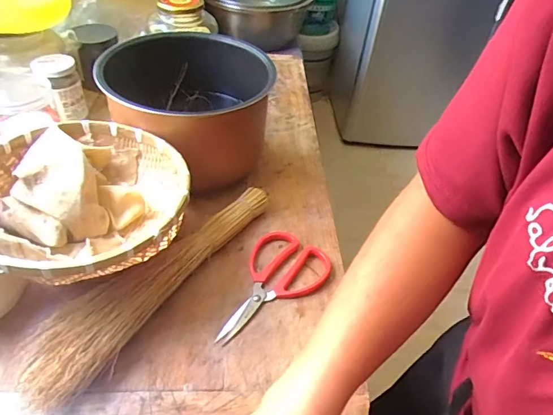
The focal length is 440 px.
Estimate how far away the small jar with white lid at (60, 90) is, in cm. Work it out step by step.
Endpoints: (49, 54), (70, 120)
Real span: about 10.7 cm
Span in the image = sqrt((70 - 49)^2 + (120 - 54)^2) = 69 px
Distance from the camera = focal length * real span / span in the image = 440 * 10.7 / 69 = 68.2 cm
